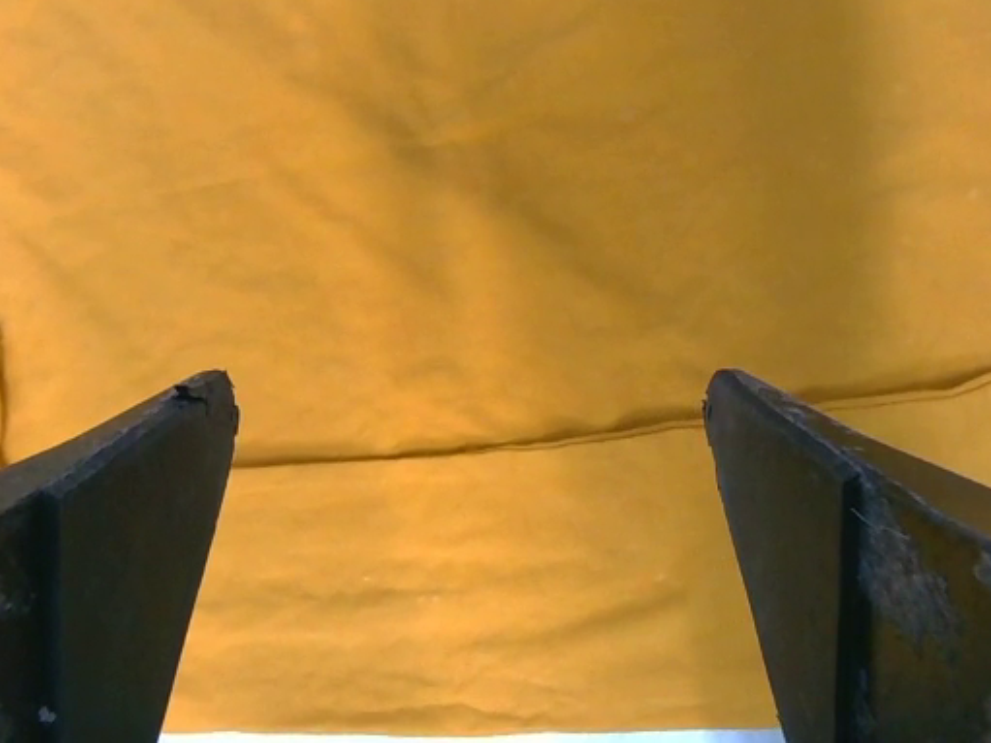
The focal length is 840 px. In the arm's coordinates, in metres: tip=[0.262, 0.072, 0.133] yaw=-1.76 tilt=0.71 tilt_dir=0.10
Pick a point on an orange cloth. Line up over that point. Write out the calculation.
Orange cloth: at (491, 117)
Where the gripper would land: (569, 266)
Gap right in the image: about -0.025 m
Gap up in the image: about 0.048 m
Image right, in the arm's axes = (cos(yaw), sin(yaw)) = (cos(-1.76), sin(-1.76)) = (-0.188, -0.982)
Image up, in the arm's axes = (-sin(yaw), cos(yaw)) = (0.982, -0.188)
Move = gap right * image right + gap up * image up = -0.025 * (-0.188, -0.982) + 0.048 * (0.982, -0.188) = (0.052, 0.016) m
New position = tip + move = (0.262, 0.072) + (0.052, 0.016) = (0.314, 0.088) m
Length of the move = sqrt(0.052^2 + 0.016^2) = 0.054 m
Lined up already (within 0.02 m)? 0.054 >= 0.02, so no
